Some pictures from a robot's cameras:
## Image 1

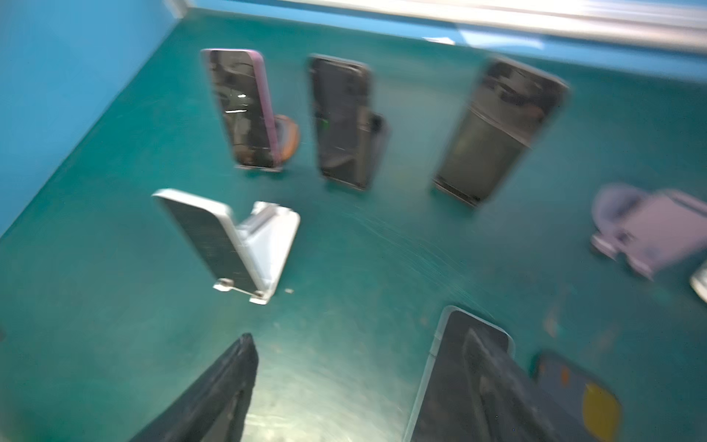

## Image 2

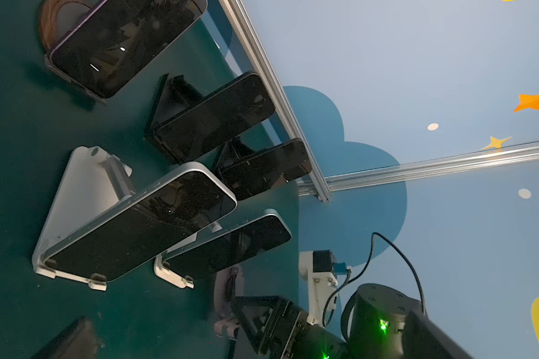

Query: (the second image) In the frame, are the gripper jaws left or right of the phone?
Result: Right
